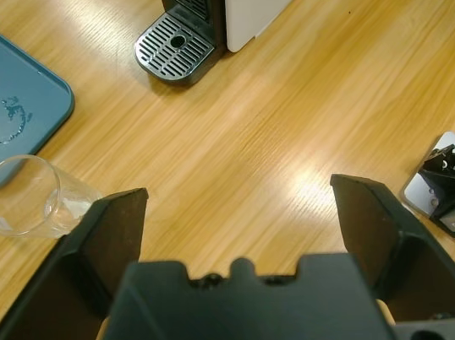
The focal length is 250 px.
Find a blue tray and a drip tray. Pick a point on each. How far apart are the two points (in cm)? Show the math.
Blue tray: pixel (16, 102), depth ≈ 31.5 cm
Drip tray: pixel (170, 51), depth ≈ 30.7 cm
Gap in the image plane ≈ 20.8 cm
Depth gap = 31.5 - 30.7 = 0.8 cm
Distance = √(gap in the image plane² + depth gap²) = √(20.8² + 0.8²) = 20.8 cm
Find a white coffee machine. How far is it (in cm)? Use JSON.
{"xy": [205, 22], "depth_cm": 28.1}
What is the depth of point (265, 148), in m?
0.312
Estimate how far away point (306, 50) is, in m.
0.337
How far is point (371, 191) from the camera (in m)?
0.091
